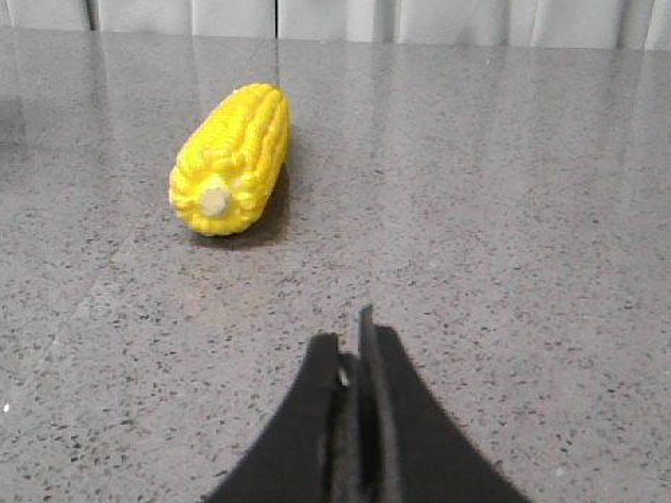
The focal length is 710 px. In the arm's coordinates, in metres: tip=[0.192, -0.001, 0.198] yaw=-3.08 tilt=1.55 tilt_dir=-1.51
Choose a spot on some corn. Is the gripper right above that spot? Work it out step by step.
Corn: at (225, 171)
Spot straight below the gripper: below the picture
Offset right in the picture ≈ -0.058 m
Offset up in the picture ≈ 0.208 m
Picture right, in the arm's axes = (cos(yaw), sin(yaw)) = (cos(-3.08), sin(-3.08)) = (-0.998, -0.062)
Picture up, in the arm's axes = (-sin(yaw), cos(yaw)) = (0.062, -0.998)
Move = offset right * picture right + offset up * picture up = -0.058 * (-0.998, -0.062) + 0.208 * (0.062, -0.998) = (0.071, -0.204) m
New position = tip + move = (0.192, -0.001) + (0.071, -0.204) = (0.263, -0.205) m
Length of the move = sqrt(0.071^2 + (-0.204)^2) = 0.216 m
Lined up (within 0.02 m)? 0.216 >= 0.02, so no
